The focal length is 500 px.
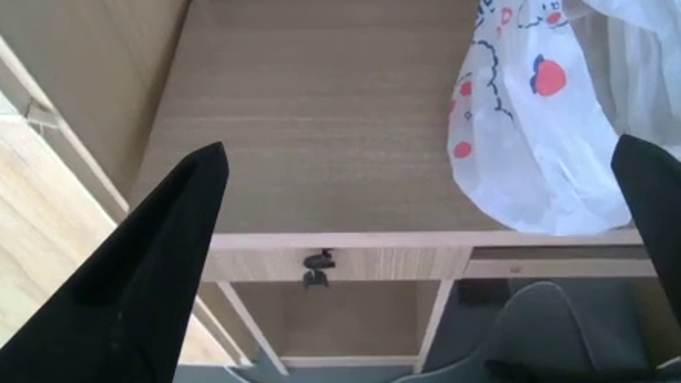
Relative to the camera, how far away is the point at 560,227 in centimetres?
39.4

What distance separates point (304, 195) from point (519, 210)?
0.190 meters

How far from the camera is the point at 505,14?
401mm

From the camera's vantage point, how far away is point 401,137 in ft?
1.660

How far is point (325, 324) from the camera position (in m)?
1.022

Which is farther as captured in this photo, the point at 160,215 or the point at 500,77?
the point at 500,77

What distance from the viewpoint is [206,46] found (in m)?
0.586

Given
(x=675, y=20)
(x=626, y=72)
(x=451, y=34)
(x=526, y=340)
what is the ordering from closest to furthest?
(x=675, y=20) < (x=626, y=72) < (x=451, y=34) < (x=526, y=340)

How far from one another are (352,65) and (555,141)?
264 millimetres

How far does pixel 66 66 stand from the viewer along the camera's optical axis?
42.3 centimetres

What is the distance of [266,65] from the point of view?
22.36 inches

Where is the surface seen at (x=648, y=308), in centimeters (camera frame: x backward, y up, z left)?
(-106.7, -25.2, -65.9)

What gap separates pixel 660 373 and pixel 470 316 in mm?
406

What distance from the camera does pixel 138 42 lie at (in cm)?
53.4

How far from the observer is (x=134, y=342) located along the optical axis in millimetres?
87

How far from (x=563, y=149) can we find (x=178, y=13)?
469 millimetres

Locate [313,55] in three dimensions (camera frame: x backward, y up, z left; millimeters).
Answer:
(-574, 151, 30)

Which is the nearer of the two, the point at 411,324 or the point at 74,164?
the point at 74,164

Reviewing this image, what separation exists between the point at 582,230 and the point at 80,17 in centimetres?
44.5

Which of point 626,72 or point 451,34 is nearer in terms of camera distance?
point 626,72

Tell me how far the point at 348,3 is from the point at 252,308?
44.8 cm

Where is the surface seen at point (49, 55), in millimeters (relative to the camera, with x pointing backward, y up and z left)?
(-401, 104, 222)

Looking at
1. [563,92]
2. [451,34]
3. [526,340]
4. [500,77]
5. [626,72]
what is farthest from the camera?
[526,340]
